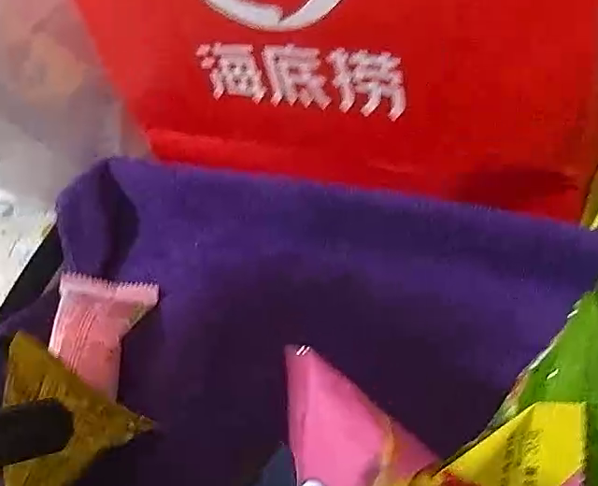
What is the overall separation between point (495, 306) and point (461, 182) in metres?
0.053

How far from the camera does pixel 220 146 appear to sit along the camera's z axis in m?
0.279

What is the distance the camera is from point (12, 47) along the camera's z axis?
281 mm

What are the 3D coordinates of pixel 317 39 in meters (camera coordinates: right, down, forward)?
(0.003, -0.073, 0.199)

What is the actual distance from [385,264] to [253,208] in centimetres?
7.0

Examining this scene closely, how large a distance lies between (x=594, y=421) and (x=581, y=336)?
2.5cm

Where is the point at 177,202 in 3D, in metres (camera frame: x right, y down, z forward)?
(-0.064, -0.022, 0.299)

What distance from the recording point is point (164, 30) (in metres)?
0.233

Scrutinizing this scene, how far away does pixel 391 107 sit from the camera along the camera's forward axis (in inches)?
8.05

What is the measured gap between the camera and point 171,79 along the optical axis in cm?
25.8

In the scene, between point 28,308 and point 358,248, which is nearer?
point 358,248

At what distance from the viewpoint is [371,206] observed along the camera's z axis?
24.1cm

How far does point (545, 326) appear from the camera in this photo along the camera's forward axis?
0.209 metres

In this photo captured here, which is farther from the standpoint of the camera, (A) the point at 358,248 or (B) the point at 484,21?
(A) the point at 358,248

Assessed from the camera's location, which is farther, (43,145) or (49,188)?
(49,188)

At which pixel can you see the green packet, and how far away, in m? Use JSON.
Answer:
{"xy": [593, 397], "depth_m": 0.142}

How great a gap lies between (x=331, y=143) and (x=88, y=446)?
159mm

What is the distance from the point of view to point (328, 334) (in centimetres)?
24.0
